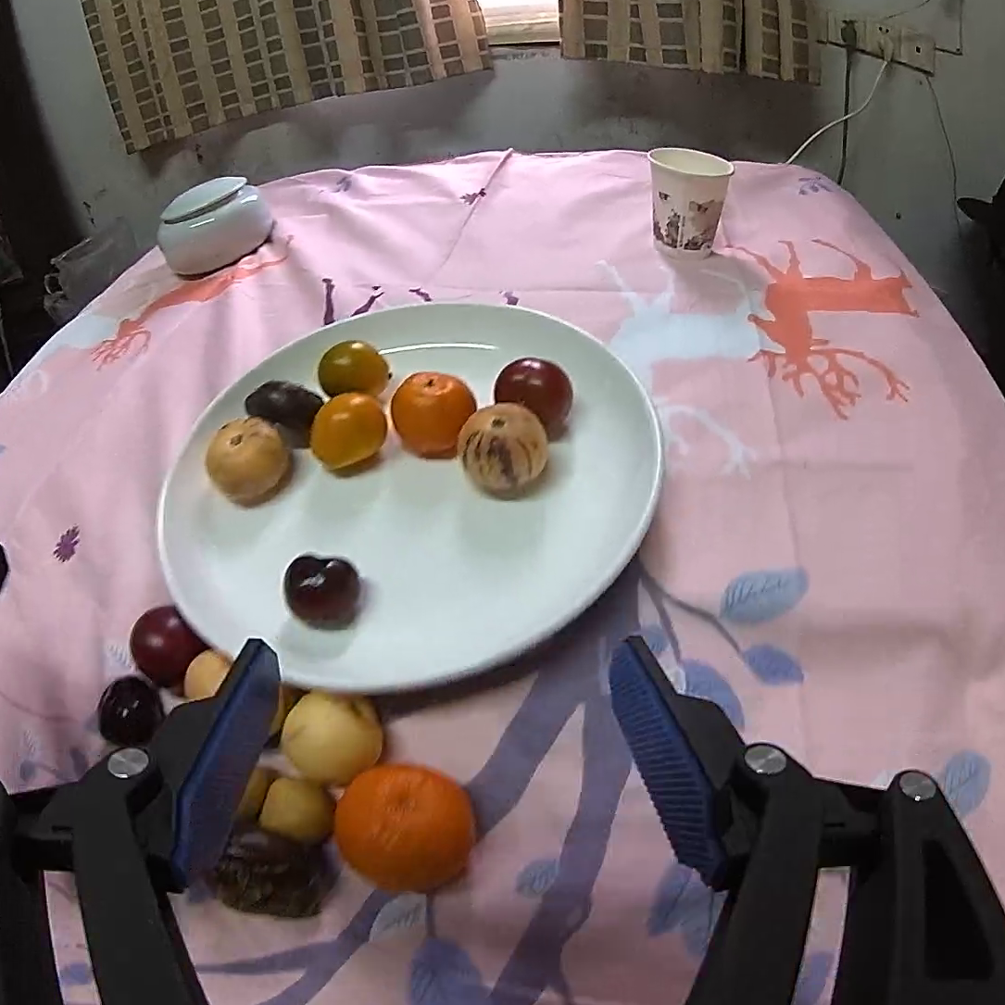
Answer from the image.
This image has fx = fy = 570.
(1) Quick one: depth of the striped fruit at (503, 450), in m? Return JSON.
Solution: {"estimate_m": 0.253}
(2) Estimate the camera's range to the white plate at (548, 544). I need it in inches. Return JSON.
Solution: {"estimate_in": 10.0}
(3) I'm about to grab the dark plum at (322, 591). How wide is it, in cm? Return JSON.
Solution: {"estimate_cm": 3.3}
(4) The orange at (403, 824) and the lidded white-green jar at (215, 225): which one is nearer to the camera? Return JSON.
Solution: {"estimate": "orange"}
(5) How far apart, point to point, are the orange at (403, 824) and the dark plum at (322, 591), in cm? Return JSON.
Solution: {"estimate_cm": 10.5}
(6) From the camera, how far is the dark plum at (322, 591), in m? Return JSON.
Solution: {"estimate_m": 0.231}
